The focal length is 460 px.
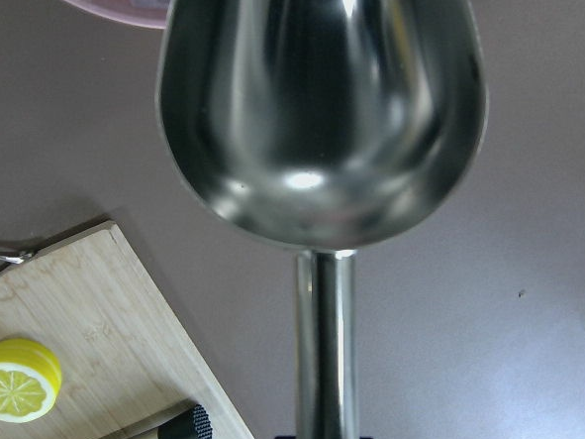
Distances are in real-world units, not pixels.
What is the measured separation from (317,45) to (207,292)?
0.850 ft

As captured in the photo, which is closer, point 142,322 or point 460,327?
point 142,322

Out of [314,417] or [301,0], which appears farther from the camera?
[301,0]

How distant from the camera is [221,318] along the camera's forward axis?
0.37m

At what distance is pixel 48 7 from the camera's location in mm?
268

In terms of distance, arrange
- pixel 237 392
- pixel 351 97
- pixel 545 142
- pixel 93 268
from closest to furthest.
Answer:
pixel 351 97 < pixel 93 268 < pixel 545 142 < pixel 237 392

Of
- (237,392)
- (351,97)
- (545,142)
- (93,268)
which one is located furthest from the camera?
(237,392)

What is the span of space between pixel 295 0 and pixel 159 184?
8.23 inches

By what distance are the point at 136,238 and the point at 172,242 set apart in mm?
26

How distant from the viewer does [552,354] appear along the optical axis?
1.416ft

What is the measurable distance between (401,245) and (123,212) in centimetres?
21.2

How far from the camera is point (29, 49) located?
276mm

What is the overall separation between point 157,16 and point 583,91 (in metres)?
0.30

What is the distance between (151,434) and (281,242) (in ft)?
1.02

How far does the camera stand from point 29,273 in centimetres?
31.7

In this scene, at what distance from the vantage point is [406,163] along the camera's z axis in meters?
0.14

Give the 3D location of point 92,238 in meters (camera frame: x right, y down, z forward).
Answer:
(-0.137, 0.013, 0.312)

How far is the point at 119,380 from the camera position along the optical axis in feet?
1.19

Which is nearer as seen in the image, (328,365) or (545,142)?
(328,365)

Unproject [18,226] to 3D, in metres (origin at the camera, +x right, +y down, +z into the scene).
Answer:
(-0.194, 0.005, 0.320)

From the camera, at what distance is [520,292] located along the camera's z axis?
39.8 centimetres

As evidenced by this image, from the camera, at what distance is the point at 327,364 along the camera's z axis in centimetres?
10.5

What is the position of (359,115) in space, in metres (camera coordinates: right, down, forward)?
(0.020, -0.032, 0.139)
